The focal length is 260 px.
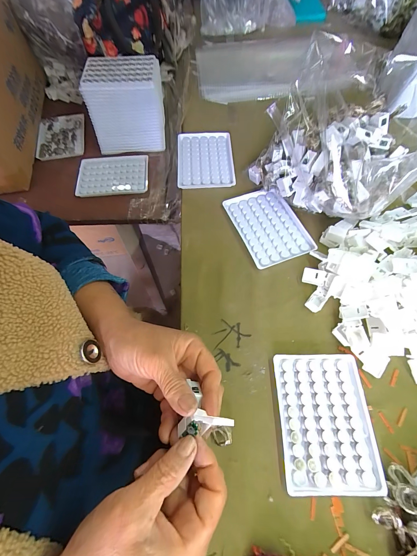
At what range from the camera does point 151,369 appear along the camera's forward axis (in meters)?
0.228

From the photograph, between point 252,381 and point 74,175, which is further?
point 74,175

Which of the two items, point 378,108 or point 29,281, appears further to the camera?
point 378,108

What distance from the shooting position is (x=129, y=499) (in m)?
0.170

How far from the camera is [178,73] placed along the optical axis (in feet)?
1.950

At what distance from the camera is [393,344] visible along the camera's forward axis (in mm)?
301

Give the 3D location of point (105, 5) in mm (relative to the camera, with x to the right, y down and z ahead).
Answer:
(-192, -508, 484)

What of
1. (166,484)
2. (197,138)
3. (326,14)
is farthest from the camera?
(326,14)

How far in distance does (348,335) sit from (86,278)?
315mm

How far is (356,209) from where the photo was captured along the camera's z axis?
33.5 cm

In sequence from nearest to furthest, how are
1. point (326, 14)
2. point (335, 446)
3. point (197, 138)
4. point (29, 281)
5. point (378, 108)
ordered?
point (29, 281), point (335, 446), point (378, 108), point (197, 138), point (326, 14)

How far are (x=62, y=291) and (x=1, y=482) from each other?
0.490 ft

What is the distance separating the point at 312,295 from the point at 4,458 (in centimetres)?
33.7

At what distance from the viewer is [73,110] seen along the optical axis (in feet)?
1.920

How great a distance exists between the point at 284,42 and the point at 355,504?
2.758 ft

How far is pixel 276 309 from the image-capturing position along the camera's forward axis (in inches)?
13.17

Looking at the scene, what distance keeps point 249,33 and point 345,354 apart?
0.752 meters

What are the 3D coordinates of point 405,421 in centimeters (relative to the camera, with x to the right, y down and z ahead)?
(21.2, 15.5, 27.9)

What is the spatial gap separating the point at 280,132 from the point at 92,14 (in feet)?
1.366

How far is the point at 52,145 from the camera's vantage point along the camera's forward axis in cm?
52.2

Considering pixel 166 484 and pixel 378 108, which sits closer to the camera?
pixel 166 484

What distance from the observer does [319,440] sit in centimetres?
26.6

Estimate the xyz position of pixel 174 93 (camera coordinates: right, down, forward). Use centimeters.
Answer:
(-7.2, -39.8, 56.0)
